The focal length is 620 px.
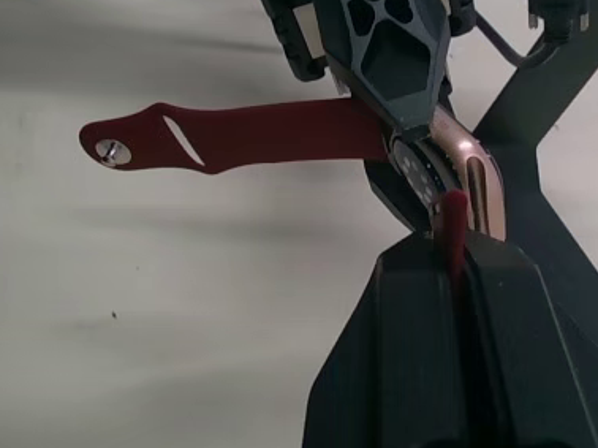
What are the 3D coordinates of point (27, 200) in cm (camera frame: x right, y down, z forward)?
(-9.9, -0.9, 24.2)

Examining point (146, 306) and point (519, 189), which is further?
point (519, 189)

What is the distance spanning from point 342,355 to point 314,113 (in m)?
0.089

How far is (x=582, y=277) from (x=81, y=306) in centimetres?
23.1

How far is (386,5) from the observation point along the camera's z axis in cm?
13.4

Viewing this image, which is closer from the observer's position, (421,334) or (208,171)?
(421,334)

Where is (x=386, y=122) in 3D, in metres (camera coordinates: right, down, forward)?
(0.020, -0.022, 0.135)

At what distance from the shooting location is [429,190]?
133 millimetres

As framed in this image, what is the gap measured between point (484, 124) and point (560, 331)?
262mm

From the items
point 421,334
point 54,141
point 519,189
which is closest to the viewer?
point 421,334

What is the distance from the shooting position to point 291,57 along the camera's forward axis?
0.202 meters

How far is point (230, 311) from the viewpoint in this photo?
0.233 meters

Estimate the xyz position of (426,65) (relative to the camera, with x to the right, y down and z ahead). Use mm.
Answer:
(27, -33, 127)

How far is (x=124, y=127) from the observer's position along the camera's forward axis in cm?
17.4

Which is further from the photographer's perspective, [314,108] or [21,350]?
[21,350]

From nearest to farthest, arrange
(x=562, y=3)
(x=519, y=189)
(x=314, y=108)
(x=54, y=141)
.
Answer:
1. (x=314, y=108)
2. (x=562, y=3)
3. (x=54, y=141)
4. (x=519, y=189)

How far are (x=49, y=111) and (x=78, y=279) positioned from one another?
0.087 metres

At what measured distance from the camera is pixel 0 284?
0.716ft

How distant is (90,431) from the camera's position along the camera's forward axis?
0.642 ft

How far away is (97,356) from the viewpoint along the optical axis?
0.690ft

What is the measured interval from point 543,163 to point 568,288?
0.321 ft

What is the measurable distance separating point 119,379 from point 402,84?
136 mm

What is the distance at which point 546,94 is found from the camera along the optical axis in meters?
0.300
